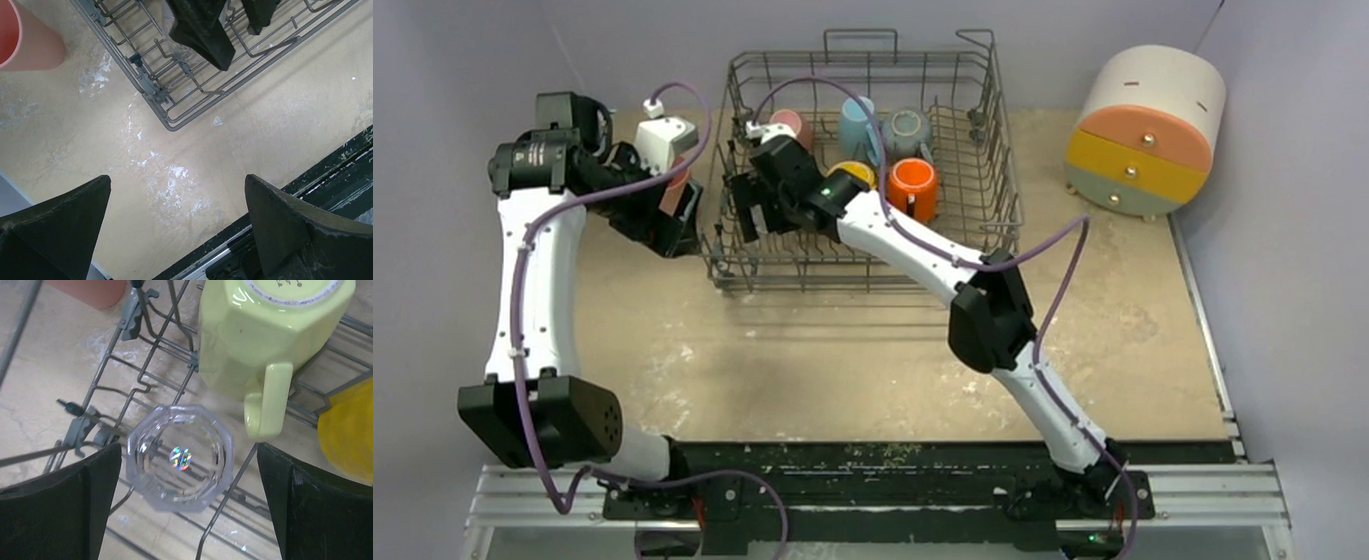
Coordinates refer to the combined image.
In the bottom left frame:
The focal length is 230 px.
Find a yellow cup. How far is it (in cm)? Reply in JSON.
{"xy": [349, 431], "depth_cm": 15.5}
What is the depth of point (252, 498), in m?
0.26
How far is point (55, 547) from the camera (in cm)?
7.9
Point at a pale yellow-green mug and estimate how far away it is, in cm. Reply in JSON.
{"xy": [268, 332], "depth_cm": 10.6}
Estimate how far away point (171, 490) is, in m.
0.14
